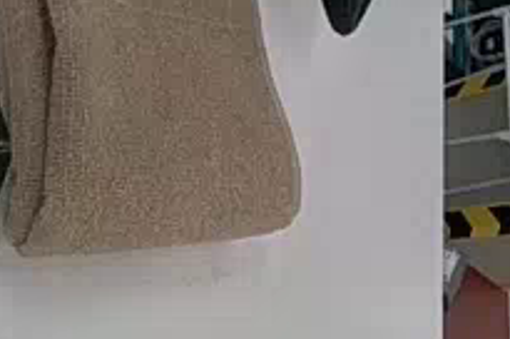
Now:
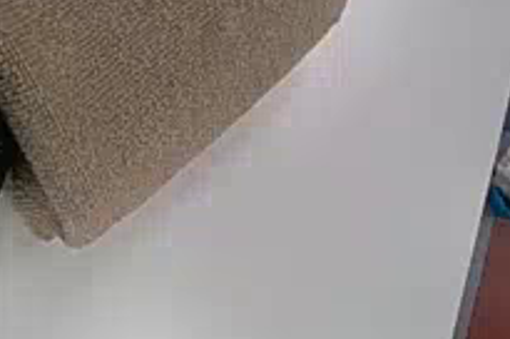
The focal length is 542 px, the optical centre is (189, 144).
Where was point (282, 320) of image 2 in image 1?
out of view
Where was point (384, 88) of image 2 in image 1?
[365, 206]
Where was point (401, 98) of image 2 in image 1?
[377, 212]
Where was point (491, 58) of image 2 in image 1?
[426, 175]
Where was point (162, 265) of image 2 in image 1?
out of view
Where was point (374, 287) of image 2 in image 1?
out of view
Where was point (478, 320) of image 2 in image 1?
out of view
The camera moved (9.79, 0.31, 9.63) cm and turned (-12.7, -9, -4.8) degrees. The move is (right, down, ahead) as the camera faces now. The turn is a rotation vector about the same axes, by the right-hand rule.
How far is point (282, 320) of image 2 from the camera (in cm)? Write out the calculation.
In image 1: out of view, so can't triangulate
Depth by eye ≈ 29.3 cm
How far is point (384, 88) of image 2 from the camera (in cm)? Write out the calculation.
In image 1: (365, 206)
Lens distortion: small
Corrected for the turn = (365, 206) rotated by (12.7, 9, 4.8) degrees = (463, 105)
Disparity in x = 463 - 384 = 79 px
Pixels from centre = 463 - 189 = 274 px
Depth = (focal length × move right - pixels from centre × move ahead) / disparity = (542 × 9.79 - 274 × 9.63) / 79 = (5306.18 - 2638.62) / 79 = 2667.56 / 79 = 33.8 cm
